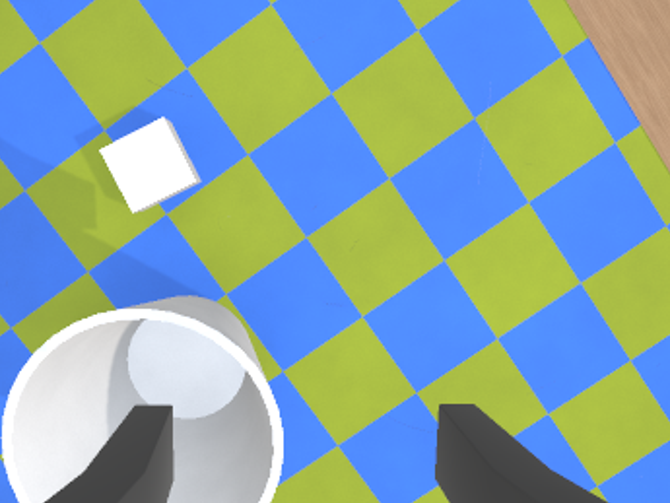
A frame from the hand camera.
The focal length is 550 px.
Q: How far into the scene is the cup near (x=154, y=369), counting from the camera? Roughly is fine.
A: about 24 cm
Q: If I'm looking through this camera, how far away is the block near (x=150, y=166)? Roughly is fine.
A: about 22 cm
Q: Tell me how far into the scene the point at (x=391, y=63) sits, measured from the camera. Roughly is fine.
A: about 24 cm
Q: What distance separates the block near (x=150, y=166) from the point at (x=373, y=35)? Roughly is fine.
A: about 11 cm
Q: i need the depth for the point at (x=385, y=133)
Roughly is fine.
A: about 24 cm
Q: depth of the point at (x=373, y=35)
Roughly is fine.
A: about 24 cm
Q: How far does the point at (x=101, y=45) lie from the point of view of this shot? Roughly is fine.
A: about 22 cm
Q: Give me the depth of the point at (x=338, y=437). Roughly is fine.
A: about 25 cm
